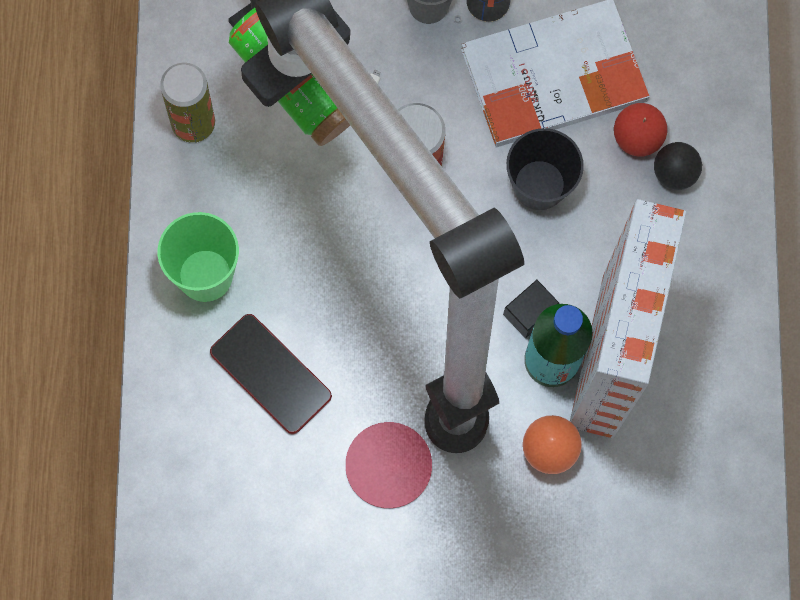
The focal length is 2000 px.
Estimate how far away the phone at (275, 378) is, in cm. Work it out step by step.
Real size ≈ 14.2 cm
Edges: (228, 331), (313, 416)
Size in pixels = √((313 - 228)² + (416 - 331)²) = 120 px
Distance from the camera = focal length × real size / size in pixels = 2000 × 14.2 / 120 = 236.7 cm
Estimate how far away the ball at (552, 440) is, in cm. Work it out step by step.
Real size ≈ 6.5 cm
Edges: (552, 415), (552, 473)
Size in pixels = 473 - 415 = 58 px
Distance from the camera = focal length × real size / size in pixels = 2000 × 6.5 / 58 = 224.1 cm
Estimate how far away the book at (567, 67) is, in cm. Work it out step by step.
Real size ≈ 19.6 cm
Edges: (477, 95), (631, 49)
Size in pixels = √((631 - 477)² + (95 - 49)²) = 161 px
Distance from the camera = focal length × real size / size in pixels = 2000 × 19.6 / 161 = 243.5 cm
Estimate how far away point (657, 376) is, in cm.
232.4
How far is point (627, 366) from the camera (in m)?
2.017
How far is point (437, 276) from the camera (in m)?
2.350
